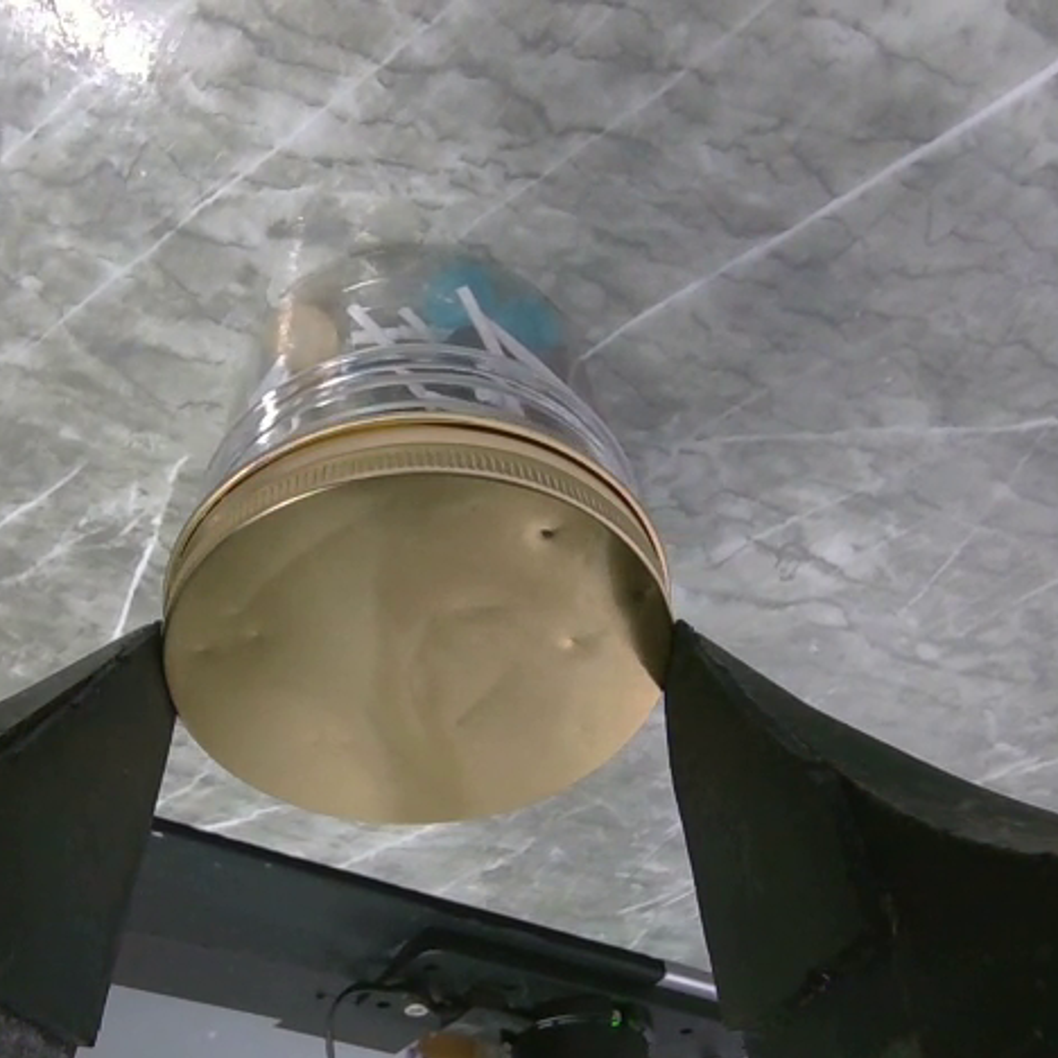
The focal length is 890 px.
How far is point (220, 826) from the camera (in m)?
0.315
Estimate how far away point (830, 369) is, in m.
0.205
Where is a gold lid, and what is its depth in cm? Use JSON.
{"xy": [408, 622], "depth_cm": 13.5}
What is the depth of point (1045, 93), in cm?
16.8
